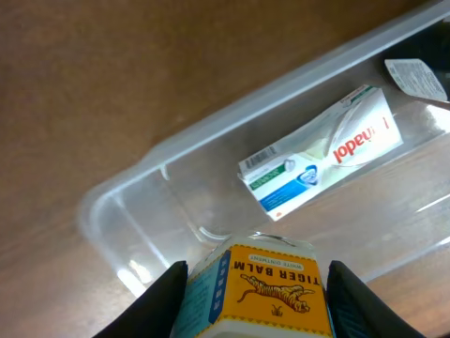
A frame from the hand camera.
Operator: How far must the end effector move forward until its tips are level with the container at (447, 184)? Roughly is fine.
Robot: About 0.19 m, forward only.
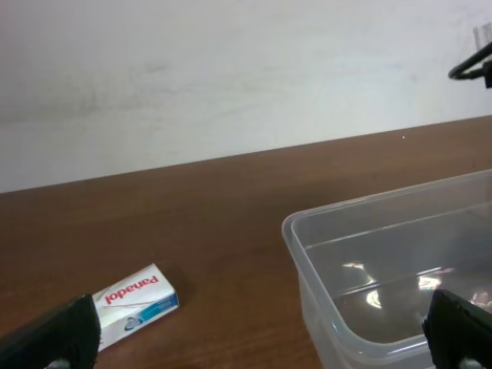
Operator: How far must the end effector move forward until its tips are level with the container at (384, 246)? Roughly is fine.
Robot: About 0.18 m, forward only.
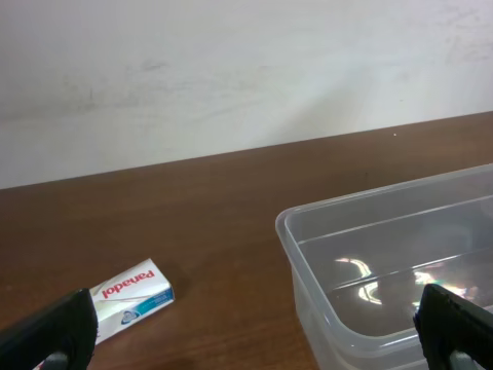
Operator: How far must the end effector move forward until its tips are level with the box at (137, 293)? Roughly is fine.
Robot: About 0.15 m, forward only.
